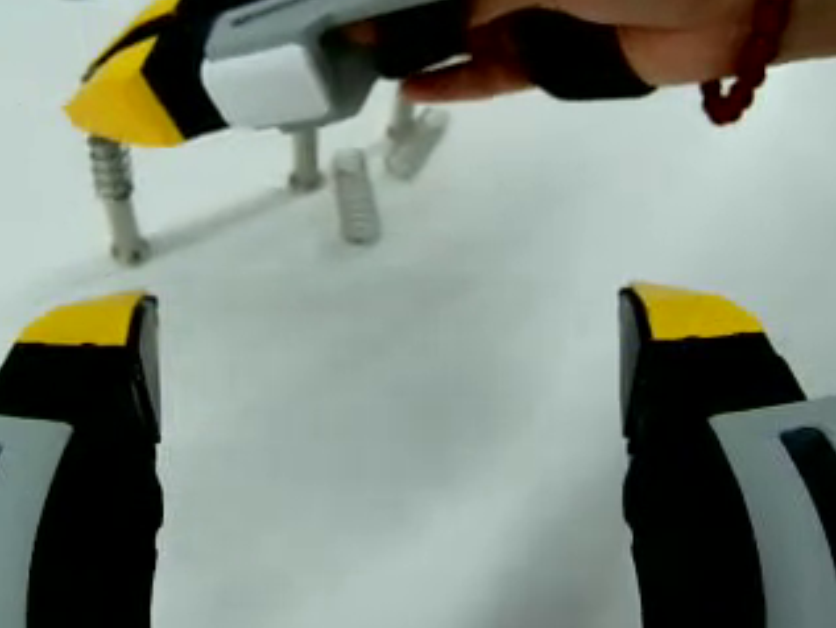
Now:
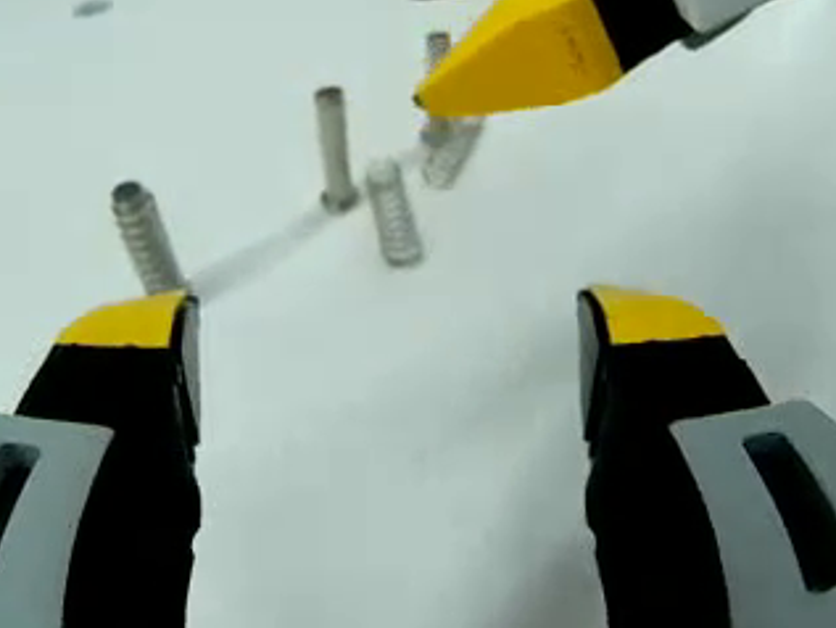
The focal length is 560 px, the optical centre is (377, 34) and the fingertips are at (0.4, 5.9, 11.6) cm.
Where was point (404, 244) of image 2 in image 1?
[364, 224]
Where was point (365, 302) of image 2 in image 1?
[323, 273]
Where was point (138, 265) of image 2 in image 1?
[106, 218]
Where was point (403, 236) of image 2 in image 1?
[364, 217]
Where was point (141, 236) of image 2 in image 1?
[113, 183]
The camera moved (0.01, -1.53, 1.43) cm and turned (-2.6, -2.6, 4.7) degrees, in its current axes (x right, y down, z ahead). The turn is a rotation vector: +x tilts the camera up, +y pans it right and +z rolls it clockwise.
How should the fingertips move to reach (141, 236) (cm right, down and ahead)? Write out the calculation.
In image 1: (113, 183)
Lens distortion: significant, but it mostly cancels in the depth
With the camera's turn undone = (113, 183) rotated by (2.6, 2.6, -4.7) degrees = (158, 173)
Disparity in y = 173 - 236 = -63 px
Pixels from centre = 173 - 34 = 139 px
Depth = (focal length · move down - pixels from centre · move ahead) / disparity = (560 · (-1.53) - 139 · 1.43) / (-63) = (-856.8 - 198.77) / (-63) = -1055.57 / (-63) = 16.8 cm
Right of the camera ≈ -8.0 cm
Down from the camera ≈ 6.8 cm
From the fingertips = (right, down, depth) - fingertips = (-8.0, 6.8, 16.8) - (0.4, 5.9, 11.6) = (-8.4, 0.9, 5.2) cm
Between the fingers? no
